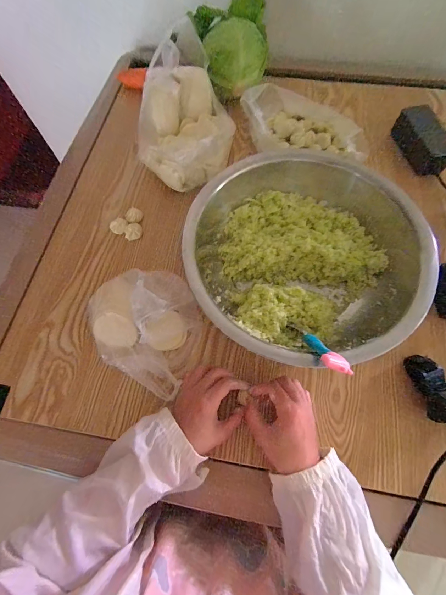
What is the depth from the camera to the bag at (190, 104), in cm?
51.9
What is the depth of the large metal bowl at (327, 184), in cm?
43.5
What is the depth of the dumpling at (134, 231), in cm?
50.0
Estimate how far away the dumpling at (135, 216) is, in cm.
51.4
